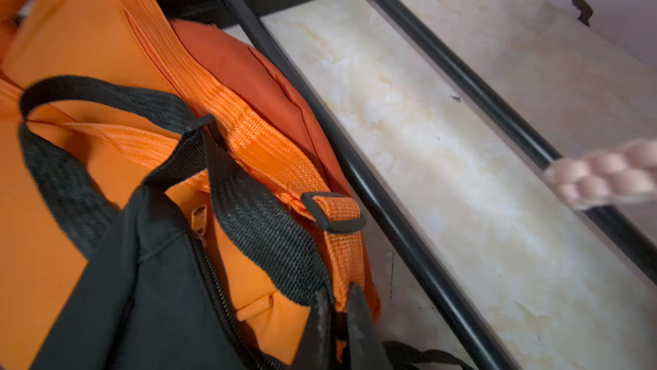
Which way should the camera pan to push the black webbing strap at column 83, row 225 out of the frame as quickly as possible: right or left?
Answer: Right
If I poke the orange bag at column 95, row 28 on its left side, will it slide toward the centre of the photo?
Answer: Yes
